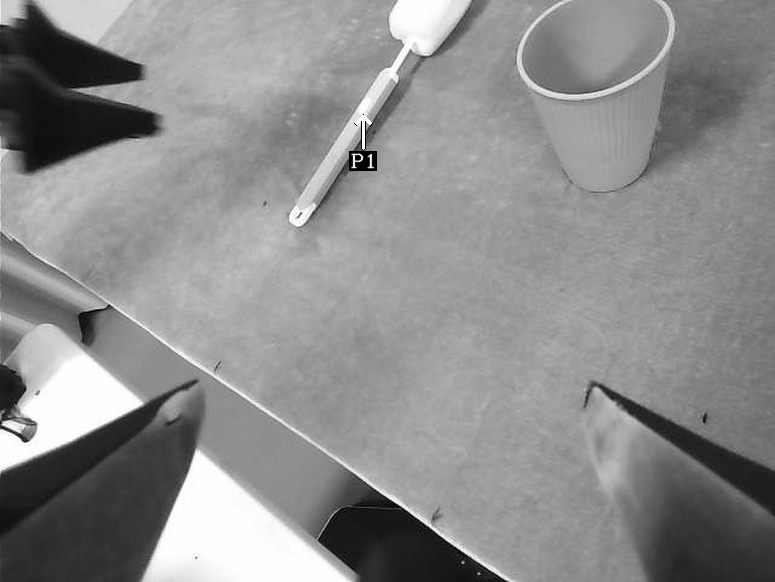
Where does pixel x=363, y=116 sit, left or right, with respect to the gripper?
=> Left.
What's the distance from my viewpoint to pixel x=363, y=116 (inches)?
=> I'd say 19.3 inches.
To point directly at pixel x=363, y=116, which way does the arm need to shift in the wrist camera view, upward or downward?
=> Head up to aim at pixel x=363, y=116.
